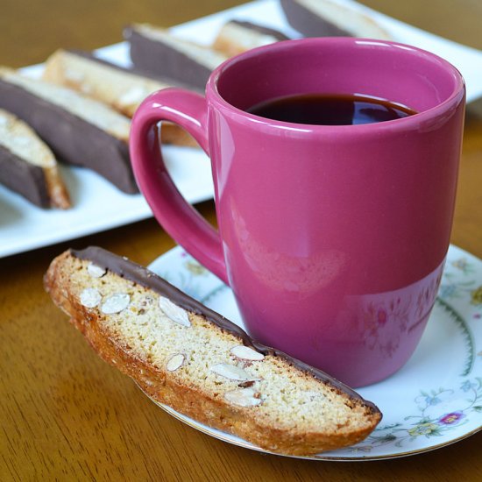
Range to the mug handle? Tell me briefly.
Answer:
Roughly 420 millimeters from the viewpoint.
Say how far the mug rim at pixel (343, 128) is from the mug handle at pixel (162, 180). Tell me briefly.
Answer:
I get 102 millimeters.
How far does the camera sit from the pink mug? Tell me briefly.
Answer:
It's 351 millimeters away.
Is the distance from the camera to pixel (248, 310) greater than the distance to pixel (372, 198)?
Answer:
Yes.
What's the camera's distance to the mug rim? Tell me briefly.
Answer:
The mug rim sits about 339 millimeters away.
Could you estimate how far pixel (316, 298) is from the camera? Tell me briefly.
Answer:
I'd say 375 millimeters.
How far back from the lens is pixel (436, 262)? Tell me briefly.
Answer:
I'd say 380 millimeters.
